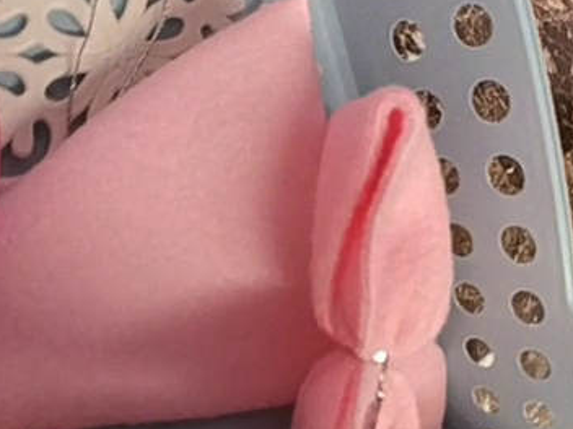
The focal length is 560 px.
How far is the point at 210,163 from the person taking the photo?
9.7 centimetres

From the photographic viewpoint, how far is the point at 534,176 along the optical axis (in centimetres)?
9.7

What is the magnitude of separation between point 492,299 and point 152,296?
2.82 inches

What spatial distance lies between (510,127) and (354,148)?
36 mm

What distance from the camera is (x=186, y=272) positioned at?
0.317 ft

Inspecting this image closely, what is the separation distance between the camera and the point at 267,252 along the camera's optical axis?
4.07 inches

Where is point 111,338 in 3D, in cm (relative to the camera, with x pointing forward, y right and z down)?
(9.0, -3.0, 2.1)

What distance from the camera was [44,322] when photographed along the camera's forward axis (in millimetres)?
83

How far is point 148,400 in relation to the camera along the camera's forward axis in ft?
0.309

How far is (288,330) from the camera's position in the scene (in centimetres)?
10.7

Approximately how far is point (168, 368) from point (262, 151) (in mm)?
42

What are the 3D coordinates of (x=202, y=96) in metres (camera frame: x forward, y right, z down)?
(0.096, -0.015, -0.021)

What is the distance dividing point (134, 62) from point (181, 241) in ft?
0.116

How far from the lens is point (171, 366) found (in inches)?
3.79

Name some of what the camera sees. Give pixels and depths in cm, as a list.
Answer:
- pink bow (381, 238): 8.4 cm
- basket (568, 400): 10.7 cm
